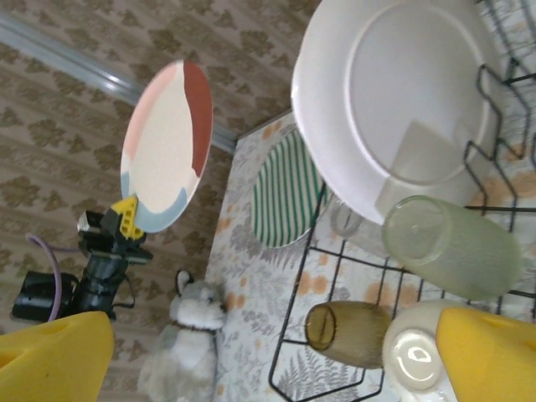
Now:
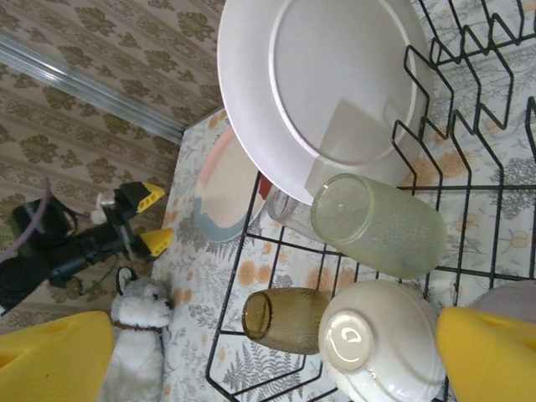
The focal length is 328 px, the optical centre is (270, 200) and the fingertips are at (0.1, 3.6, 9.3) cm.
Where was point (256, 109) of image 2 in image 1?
[331, 131]
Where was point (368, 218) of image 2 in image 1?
[444, 241]
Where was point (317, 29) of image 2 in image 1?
[391, 54]
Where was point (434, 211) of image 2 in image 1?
[508, 234]
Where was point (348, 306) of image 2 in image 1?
[415, 324]
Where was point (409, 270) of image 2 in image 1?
[482, 292]
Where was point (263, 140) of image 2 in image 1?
[338, 161]
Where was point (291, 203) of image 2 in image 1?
[356, 219]
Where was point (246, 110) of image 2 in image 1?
[324, 134]
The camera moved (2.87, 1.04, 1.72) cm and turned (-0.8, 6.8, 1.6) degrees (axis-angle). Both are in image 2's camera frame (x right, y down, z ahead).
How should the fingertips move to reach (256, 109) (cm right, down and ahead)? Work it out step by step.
In image 1: (331, 131)
Lens distortion: small
Corrected for the turn = (331, 131) rotated by (0.8, -6.8, -1.6) degrees = (290, 126)
Shift in x = 290 − 256 = 34 px
Pixels from centre = 290 − 270 = 20 px
Depth = (focal length × move right − pixels from centre × move ahead) ÷ shift = (328 × 2.87 − 20 × 1.72) ÷ 34 = (941.36 − 34.4) ÷ 34 = 906.96 ÷ 34 = 26.7 cm
Right of the camera = (x − centre x) × depth ÷ focal length = (256 − 270) × 26.7 ÷ 328 = -1.1 cm
Down from the camera = (y − centre y) × depth ÷ focal length = (109 − 200) × 26.7 ÷ 328 = -7.4 cm
From the fingertips = (right, down, depth) − fingertips = (-1.1, -7.4, 26.7) − (0.1, 3.6, 9.3) = (-1.2, -11.0, 17.4) cm
Between the fingers? no
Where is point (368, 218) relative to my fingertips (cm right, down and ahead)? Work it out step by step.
In image 1: (444, 241)
Lens distortion: small
Corrected for the turn = (444, 241) rotated by (0.8, -6.8, -1.6) degrees = (398, 230)
Shift in x = 398 − 368 = 30 px
Pixels from centre = 398 − 270 = 128 px
Depth = (focal length × move right − pixels from centre × move ahead) ÷ shift = (328 × 2.87 − 128 × 1.72) ÷ 30 = (941.36 − 220.16) ÷ 30 = 721.2 ÷ 30 = 24.0 cm
Right of the camera = (x − centre x) × depth ÷ focal length = (368 − 270) × 24.0 ÷ 328 = 7.2 cm
Down from the camera = (y − centre y) × depth ÷ focal length = (218 − 200) × 24.0 ÷ 328 = 1.3 cm
From the fingertips = (right, down, depth) − fingertips = (7.2, 1.3, 24.0) − (0.1, 3.6, 9.3) = (7.1, -2.3, 14.7) cm
Between the fingers? no
